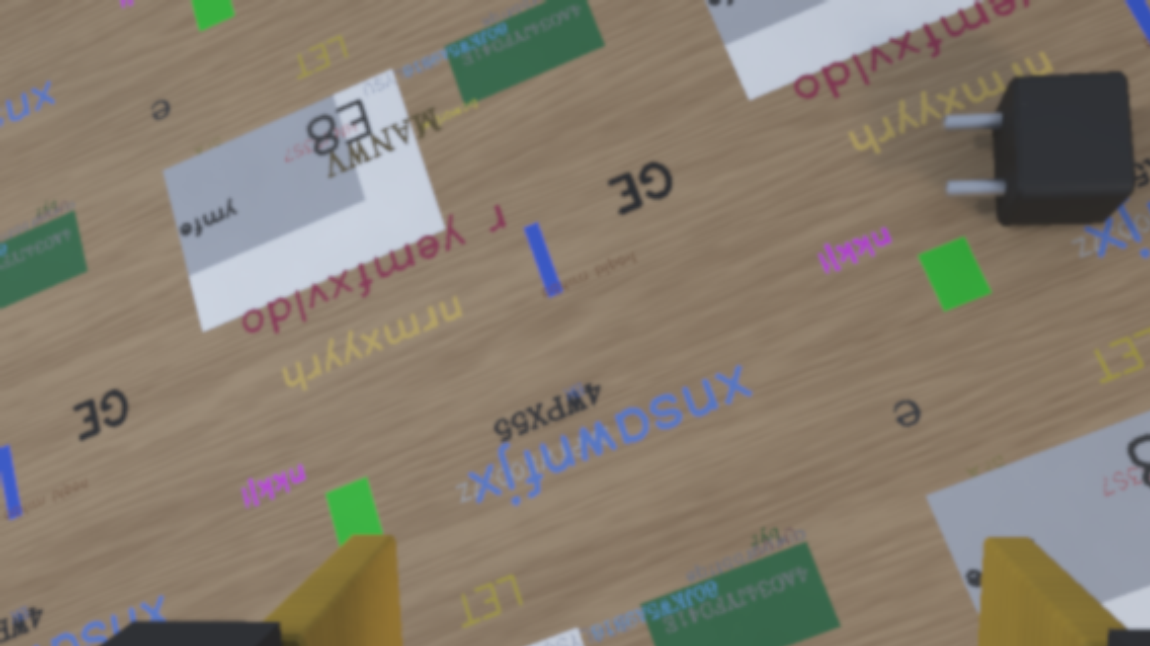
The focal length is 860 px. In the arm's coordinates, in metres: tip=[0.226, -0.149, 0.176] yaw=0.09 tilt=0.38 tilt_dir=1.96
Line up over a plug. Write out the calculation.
Plug: pixel (1055, 148)
Where the gripper would land: (738, 579)
Error right in the image: about 0.083 m
Error up in the image: about 0.107 m
Image right, in the arm's axes = (cos(yaw), sin(yaw)) = (cos(0.09), sin(0.09)) = (0.996, 0.090)
Image up, in the arm's axes = (-sin(yaw), cos(yaw)) = (-0.090, 0.996)
Move = error right * image right + error up * image up = 0.083 * (0.996, 0.090) + 0.107 * (-0.090, 0.996) = (0.073, 0.114) m
Goal = tip + move = (0.226, -0.149) + (0.073, 0.114) = (0.299, -0.035) m
Length of the move = sqrt(0.073^2 + 0.114^2) = 0.135 m
Already lined up (within 0.02 m)? 0.135 >= 0.02, so no
